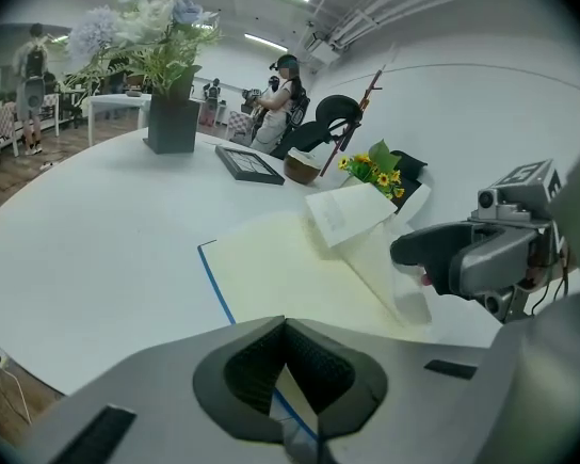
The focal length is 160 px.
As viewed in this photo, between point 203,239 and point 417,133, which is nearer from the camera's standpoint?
point 203,239

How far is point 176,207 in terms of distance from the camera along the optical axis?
6.04 inches

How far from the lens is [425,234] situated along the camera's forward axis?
0.417 feet

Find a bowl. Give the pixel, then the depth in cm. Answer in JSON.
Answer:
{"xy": [303, 169], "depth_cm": 37.1}

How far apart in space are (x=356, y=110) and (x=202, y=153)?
55.9 cm

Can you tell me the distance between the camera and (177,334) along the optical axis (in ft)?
0.243

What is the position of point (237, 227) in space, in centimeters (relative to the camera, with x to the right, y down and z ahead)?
(-5.8, -0.5, 17.2)

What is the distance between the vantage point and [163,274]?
0.097 metres

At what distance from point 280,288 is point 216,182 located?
189 mm

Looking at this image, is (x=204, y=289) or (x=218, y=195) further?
(x=218, y=195)

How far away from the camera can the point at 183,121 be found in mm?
226

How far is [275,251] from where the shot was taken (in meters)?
0.166

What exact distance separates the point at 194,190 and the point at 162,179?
0.050 meters

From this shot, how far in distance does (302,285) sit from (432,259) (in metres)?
0.134

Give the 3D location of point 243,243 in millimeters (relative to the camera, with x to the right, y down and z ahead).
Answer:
(-46, 12, 156)

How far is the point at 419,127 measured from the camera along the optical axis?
3.187 ft

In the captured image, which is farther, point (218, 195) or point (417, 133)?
point (417, 133)

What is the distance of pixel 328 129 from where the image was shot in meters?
0.561
